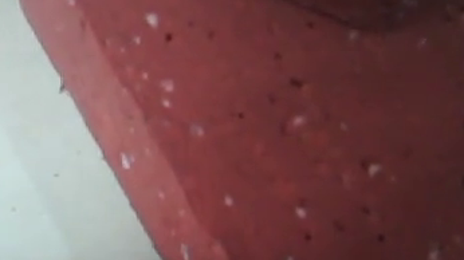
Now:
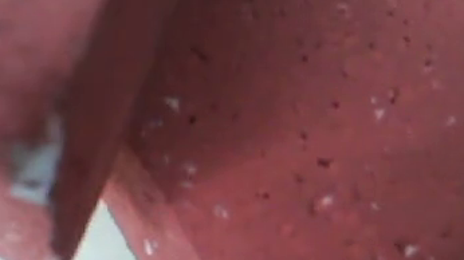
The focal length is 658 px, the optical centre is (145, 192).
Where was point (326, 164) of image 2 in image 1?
moved
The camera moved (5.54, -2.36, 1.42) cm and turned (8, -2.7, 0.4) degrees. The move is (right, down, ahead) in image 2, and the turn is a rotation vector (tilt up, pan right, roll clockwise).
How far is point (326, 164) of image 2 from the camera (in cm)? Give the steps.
Match in image 1: it moved, so can't triangulate
Depth by eye ≈ 10.0 cm
